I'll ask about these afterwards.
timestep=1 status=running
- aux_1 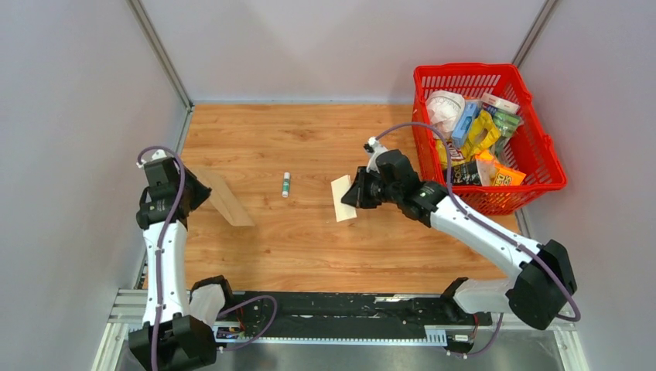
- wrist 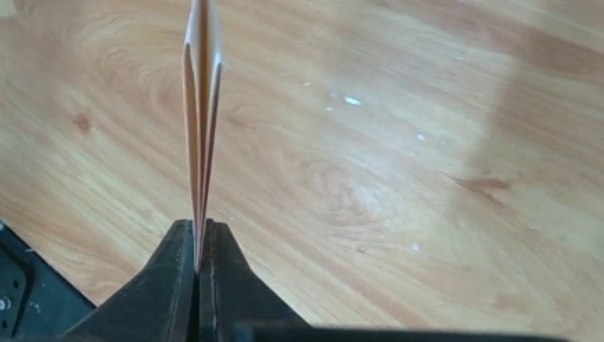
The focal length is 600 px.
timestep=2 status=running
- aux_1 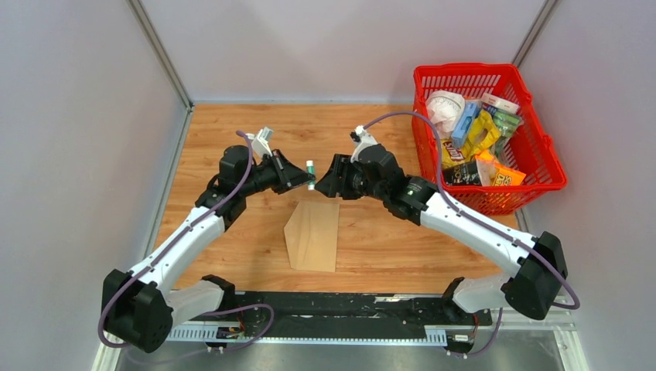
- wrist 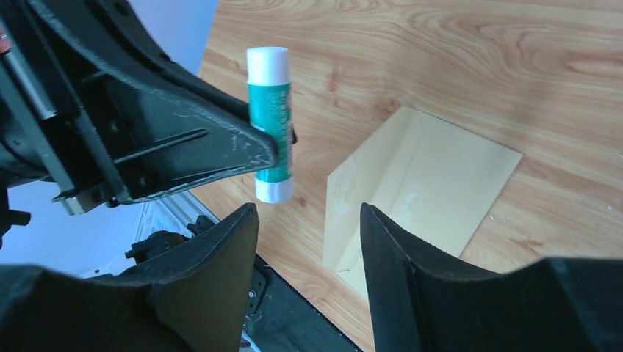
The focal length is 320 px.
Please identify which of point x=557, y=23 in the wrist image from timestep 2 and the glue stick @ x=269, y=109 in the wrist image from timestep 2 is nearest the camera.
Of point x=557, y=23 in the wrist image from timestep 2 and the glue stick @ x=269, y=109 in the wrist image from timestep 2, nearest the camera position is the glue stick @ x=269, y=109 in the wrist image from timestep 2.
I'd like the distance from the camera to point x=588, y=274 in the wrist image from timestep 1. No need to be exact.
Point x=588, y=274 in the wrist image from timestep 1 lies at roughly 27 cm from the camera.
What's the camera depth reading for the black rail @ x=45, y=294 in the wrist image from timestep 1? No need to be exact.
Looking through the camera, the black rail @ x=45, y=294 in the wrist image from timestep 1 is about 43 cm away.
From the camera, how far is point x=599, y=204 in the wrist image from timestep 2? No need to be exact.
The distance between the lens and point x=599, y=204 in the wrist image from timestep 2 is 25 cm.
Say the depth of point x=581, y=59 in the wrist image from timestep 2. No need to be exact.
Looking through the camera, point x=581, y=59 in the wrist image from timestep 2 is about 26 cm away.
